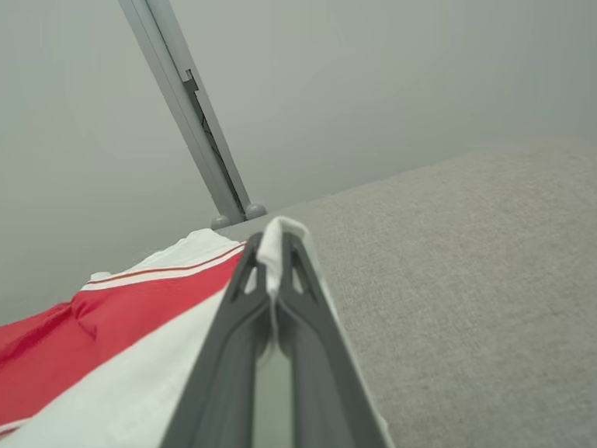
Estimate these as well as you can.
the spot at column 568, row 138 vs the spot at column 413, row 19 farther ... The spot at column 413, row 19
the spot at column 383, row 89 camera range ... 24.7in
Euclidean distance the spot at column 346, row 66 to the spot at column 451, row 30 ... 6.6in
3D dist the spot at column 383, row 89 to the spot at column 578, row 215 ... 16.6in
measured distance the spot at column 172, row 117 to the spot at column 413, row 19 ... 16.1in
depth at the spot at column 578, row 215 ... 10.6in
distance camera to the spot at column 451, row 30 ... 23.3in
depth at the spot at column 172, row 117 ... 24.5in
